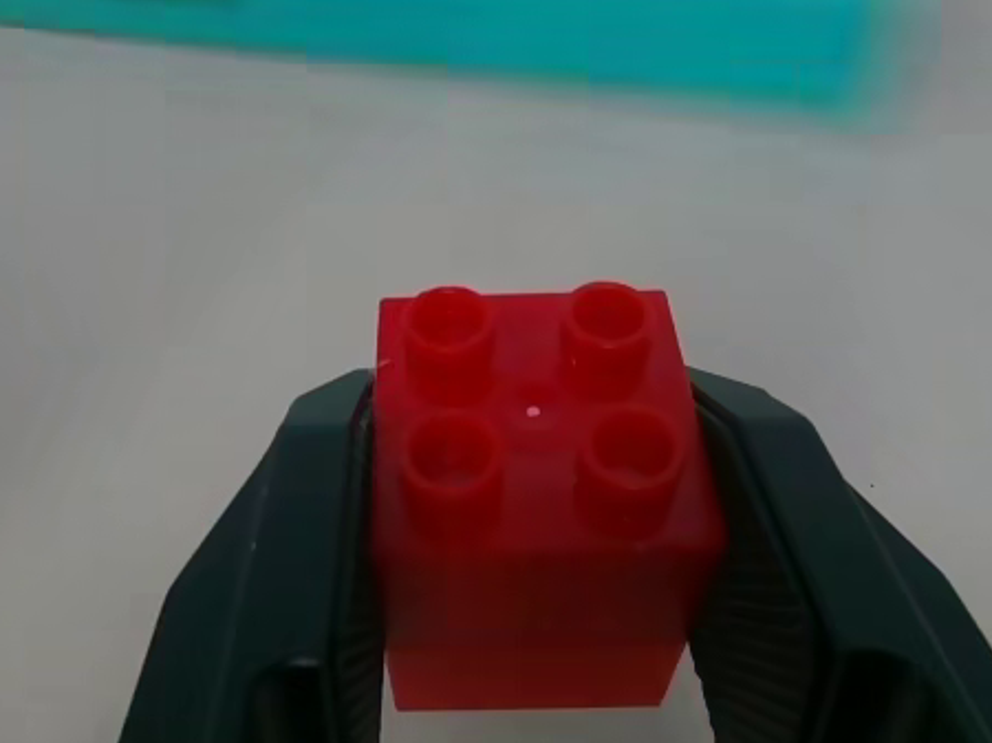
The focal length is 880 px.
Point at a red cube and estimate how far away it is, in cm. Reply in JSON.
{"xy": [552, 532], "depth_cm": 7.0}
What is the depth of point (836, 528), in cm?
6.4
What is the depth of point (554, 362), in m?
0.08
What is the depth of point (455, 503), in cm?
6.9
